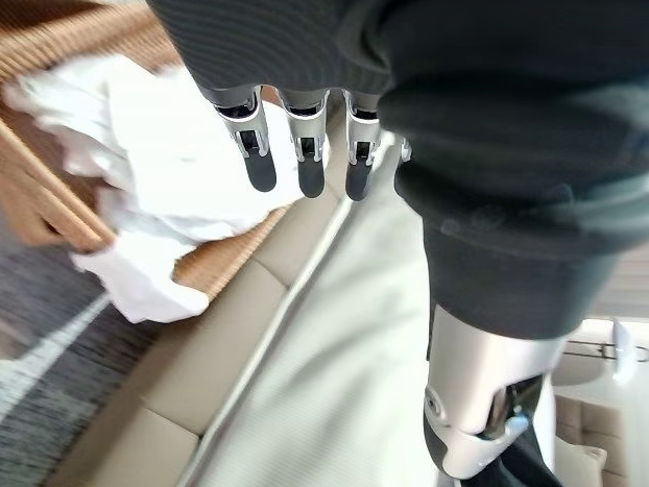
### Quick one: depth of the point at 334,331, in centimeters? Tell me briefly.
The depth of the point at 334,331 is 42.7 cm.

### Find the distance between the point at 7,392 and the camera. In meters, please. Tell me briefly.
Looking through the camera, the point at 7,392 is about 0.411 m away.

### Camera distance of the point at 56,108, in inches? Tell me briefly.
The camera is separated from the point at 56,108 by 13.3 in.

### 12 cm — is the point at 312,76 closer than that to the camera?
Yes.

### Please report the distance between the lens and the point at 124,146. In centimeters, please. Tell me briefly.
Relative to the camera, the point at 124,146 sits at a depth of 35.4 cm.

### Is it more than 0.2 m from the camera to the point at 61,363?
Yes.

